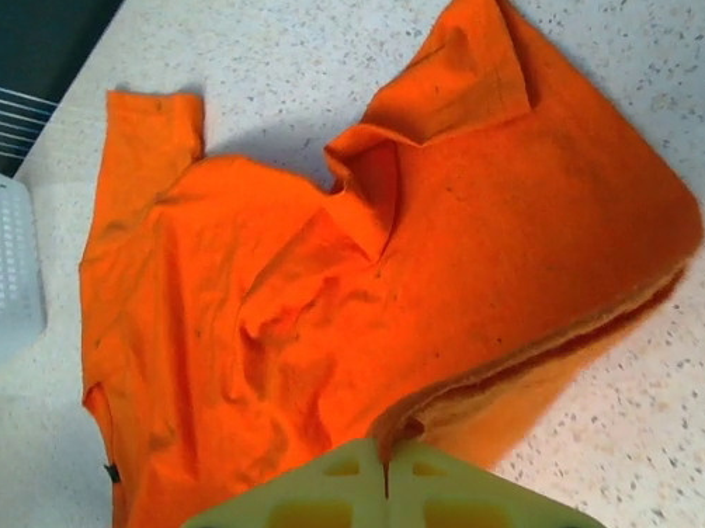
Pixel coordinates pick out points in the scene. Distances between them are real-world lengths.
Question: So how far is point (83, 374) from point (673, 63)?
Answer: 54.0 cm

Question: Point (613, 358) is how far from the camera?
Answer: 23.6 cm

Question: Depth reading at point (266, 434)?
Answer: 36.4 cm

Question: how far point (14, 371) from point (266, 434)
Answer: 48.9 cm

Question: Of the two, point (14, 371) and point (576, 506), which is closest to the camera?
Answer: Point (576, 506)

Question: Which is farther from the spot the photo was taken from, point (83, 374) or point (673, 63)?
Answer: Point (83, 374)

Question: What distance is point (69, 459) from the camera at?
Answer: 58.4 cm

